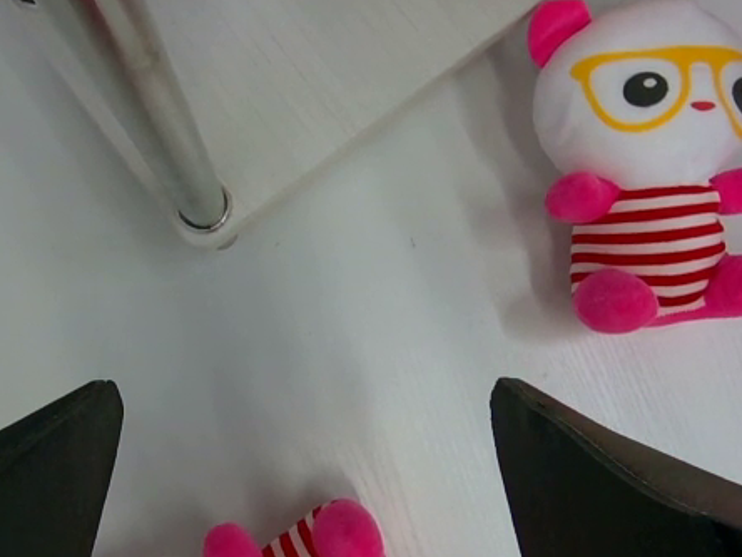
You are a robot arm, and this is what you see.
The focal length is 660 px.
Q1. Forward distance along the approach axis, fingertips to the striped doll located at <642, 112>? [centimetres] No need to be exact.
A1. 22cm

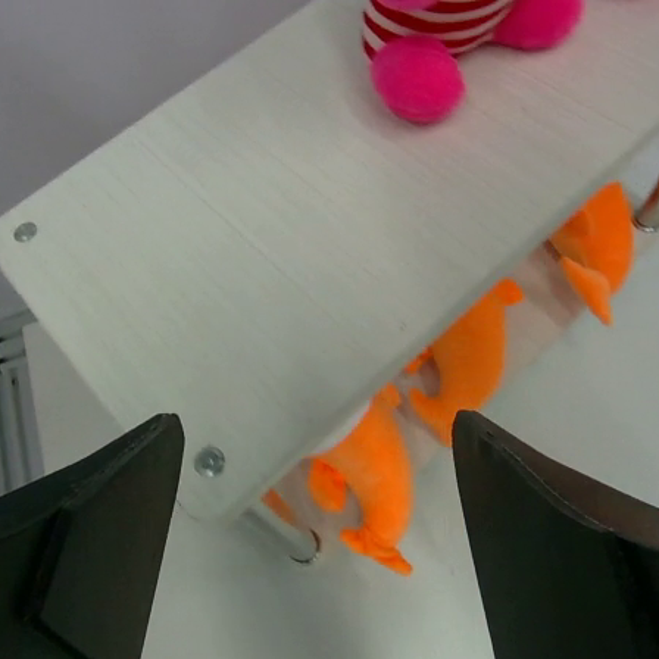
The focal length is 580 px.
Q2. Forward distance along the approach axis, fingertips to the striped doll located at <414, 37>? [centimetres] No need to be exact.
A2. 20cm

